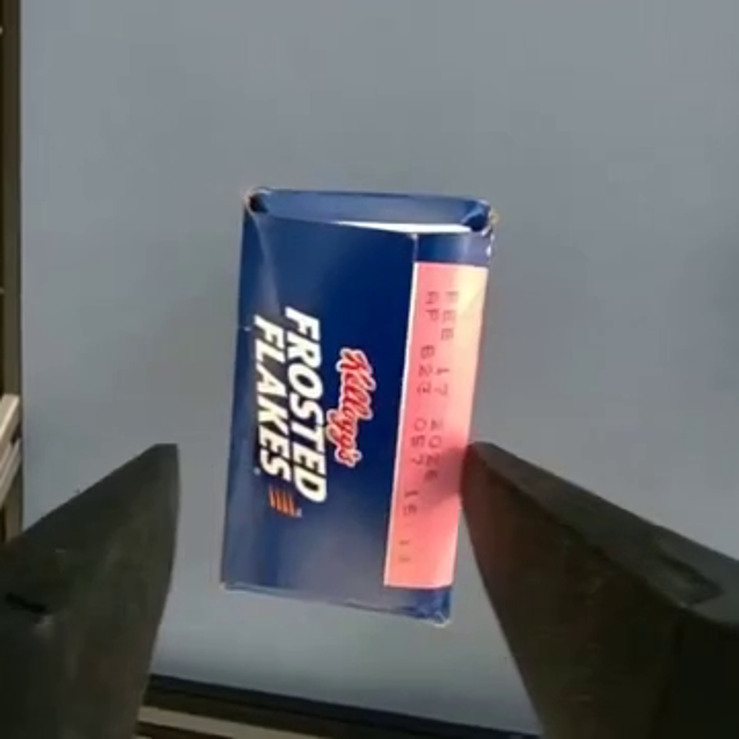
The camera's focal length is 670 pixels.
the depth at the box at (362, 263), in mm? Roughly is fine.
106 mm
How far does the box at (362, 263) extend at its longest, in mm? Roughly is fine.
70 mm
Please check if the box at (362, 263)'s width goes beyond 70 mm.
no
